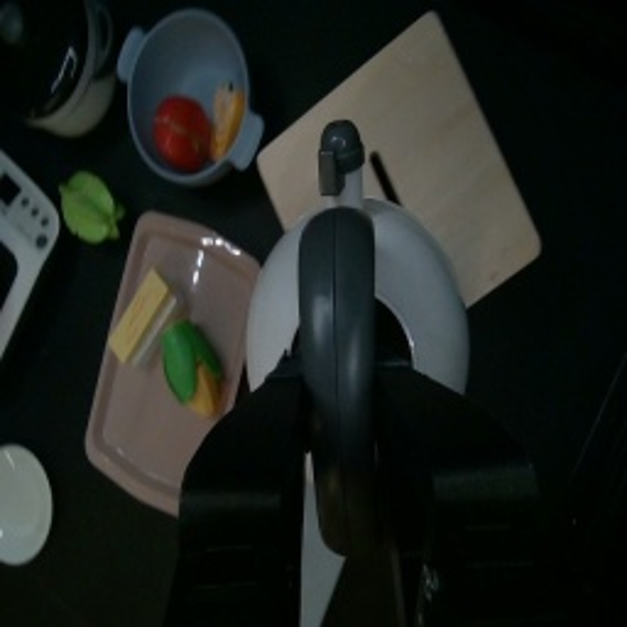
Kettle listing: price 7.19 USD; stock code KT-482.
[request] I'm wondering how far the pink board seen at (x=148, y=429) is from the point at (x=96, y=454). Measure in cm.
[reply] ~6.2 cm
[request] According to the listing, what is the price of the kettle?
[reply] 7.19 USD
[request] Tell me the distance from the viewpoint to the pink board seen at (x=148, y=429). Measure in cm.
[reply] ~42.1 cm
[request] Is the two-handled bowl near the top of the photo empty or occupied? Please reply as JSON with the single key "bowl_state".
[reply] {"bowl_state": "occupied"}
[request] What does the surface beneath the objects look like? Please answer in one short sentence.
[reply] The objects rest on a dark, nearly black surface.
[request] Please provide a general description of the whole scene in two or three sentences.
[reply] The photo shows a dimly lit arrangement of kitchen items viewed from above, with a white kettle and its dark handle near the centre, between black gripper fingers. A light wooden board lies to the upper right, while a pink tray holding food-like items lies to the left. A blue-grey bowl containing a red, tomato-like item, a green star-shaped item and part of a white plate are also visible.
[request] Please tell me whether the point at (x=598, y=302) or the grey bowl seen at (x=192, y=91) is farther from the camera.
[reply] the grey bowl seen at (x=192, y=91)
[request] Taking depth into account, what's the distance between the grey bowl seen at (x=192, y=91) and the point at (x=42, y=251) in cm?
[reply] ~20.9 cm
